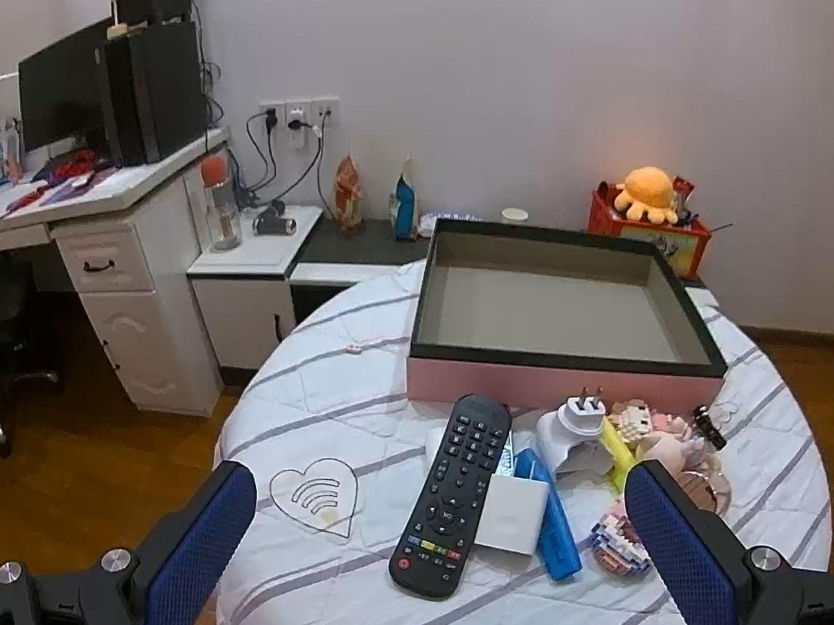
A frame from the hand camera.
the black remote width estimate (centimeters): 4.0
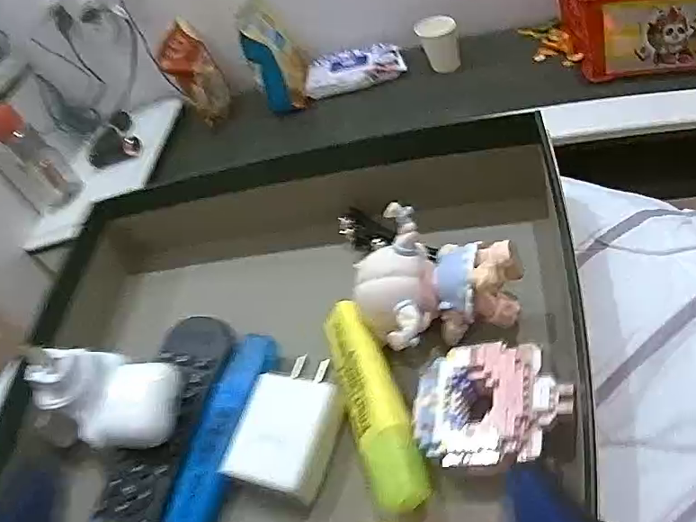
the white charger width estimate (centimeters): 4.1
